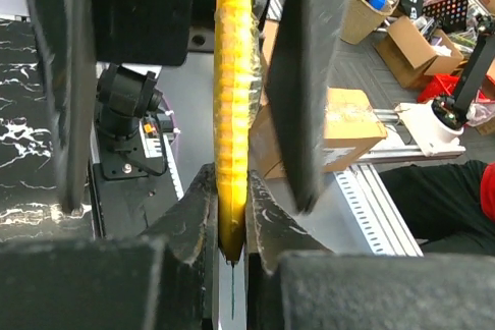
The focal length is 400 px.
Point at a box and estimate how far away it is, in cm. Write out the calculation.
Pixel: (411, 58)
Opposite edges: (395, 21), (434, 74)
Apparent span = √((434 − 395)² + (74 − 21)²) = 66 px
Real span ≈ 49.4 cm
Distance = focal length × real span ÷ apparent span = 400 × 49.4 ÷ 66 = 299.4 cm
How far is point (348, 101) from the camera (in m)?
0.745
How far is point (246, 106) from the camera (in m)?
0.112
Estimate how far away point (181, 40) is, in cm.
16.6
